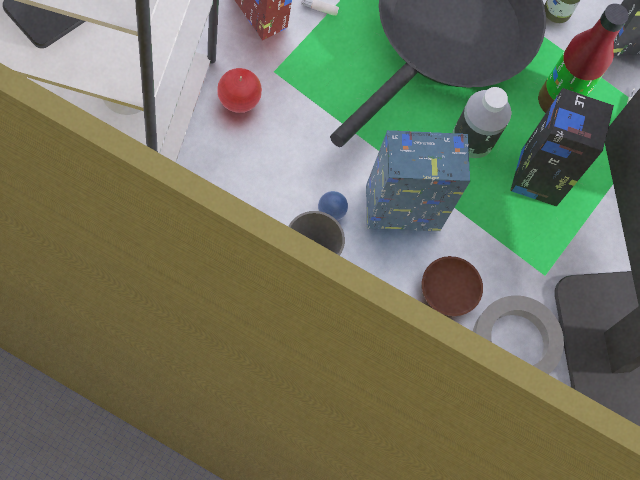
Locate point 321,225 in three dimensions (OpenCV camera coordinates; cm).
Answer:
(0.2, -1.8, 140.0)

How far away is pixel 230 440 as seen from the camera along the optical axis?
5.493ft

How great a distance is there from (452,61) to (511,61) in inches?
3.37

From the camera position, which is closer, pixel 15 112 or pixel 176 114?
pixel 15 112

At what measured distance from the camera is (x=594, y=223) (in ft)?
5.044

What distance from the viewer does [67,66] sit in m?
1.180

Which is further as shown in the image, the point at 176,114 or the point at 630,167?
the point at 176,114

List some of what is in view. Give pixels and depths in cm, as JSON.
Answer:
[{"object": "ball", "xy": [333, 204], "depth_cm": 146.1}, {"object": "box", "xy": [417, 180], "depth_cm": 134.4}]

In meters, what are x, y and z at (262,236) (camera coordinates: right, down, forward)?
(-0.045, -0.003, 0.873)

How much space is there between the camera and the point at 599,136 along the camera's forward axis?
4.509 ft

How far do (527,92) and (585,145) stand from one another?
0.248m

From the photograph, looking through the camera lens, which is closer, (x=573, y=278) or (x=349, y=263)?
(x=349, y=263)

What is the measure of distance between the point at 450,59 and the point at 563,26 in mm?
185

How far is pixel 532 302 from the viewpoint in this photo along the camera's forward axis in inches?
57.54

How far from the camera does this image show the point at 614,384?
1.450 metres

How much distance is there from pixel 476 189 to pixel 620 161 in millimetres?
196

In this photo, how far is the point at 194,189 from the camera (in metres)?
0.880

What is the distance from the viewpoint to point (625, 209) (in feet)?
4.741
